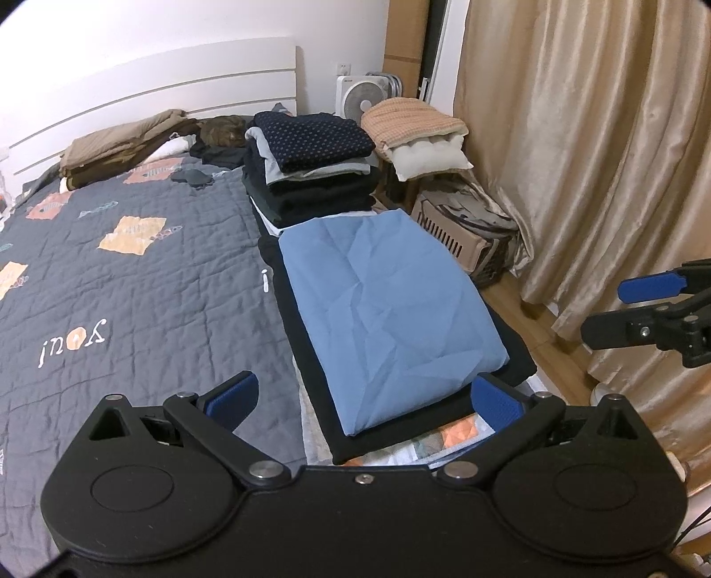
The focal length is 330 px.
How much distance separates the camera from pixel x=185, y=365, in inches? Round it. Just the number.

19

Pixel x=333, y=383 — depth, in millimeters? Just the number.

308

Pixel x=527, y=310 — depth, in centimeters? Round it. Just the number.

117

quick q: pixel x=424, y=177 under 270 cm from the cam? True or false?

True

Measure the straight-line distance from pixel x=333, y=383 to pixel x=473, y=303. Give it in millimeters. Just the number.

175

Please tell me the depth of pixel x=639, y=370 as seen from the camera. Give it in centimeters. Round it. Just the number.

75

